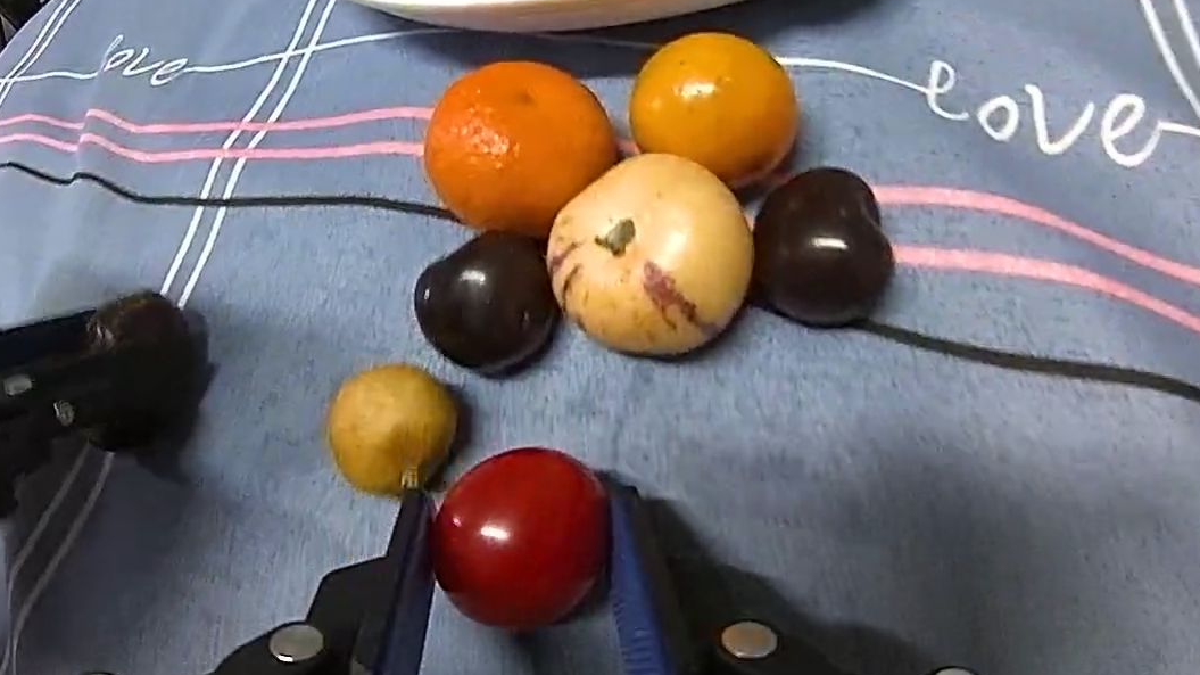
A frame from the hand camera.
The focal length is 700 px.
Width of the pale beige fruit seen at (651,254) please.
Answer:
39 mm
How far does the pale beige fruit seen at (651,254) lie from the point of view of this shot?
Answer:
126 mm
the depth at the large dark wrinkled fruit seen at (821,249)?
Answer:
122 mm
